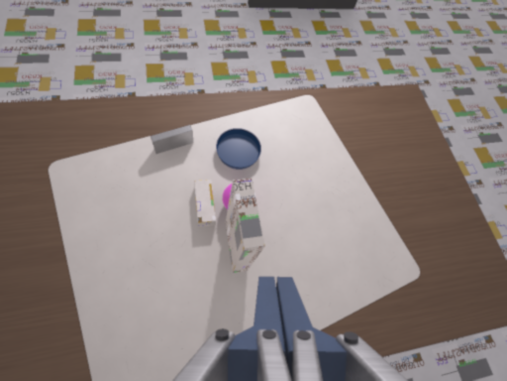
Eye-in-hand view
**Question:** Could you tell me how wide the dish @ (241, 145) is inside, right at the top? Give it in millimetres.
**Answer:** approx. 79 millimetres

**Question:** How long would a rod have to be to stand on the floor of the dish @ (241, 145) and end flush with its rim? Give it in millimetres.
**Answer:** approx. 14 millimetres

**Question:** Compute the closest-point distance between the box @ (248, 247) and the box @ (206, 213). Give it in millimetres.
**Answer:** approx. 16 millimetres

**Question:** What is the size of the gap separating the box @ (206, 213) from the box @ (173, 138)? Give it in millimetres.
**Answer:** approx. 82 millimetres

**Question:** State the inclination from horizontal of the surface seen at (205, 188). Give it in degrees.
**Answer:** approx. 0°

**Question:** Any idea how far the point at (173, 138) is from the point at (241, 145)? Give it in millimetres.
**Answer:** approx. 121 millimetres

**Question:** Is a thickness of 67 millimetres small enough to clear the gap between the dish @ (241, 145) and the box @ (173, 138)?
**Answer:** no

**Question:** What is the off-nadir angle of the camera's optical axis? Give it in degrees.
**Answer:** approx. 25°

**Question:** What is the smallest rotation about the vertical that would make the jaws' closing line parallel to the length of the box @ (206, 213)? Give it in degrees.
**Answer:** approx. 80°

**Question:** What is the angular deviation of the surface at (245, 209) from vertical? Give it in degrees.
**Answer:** approx. 90°

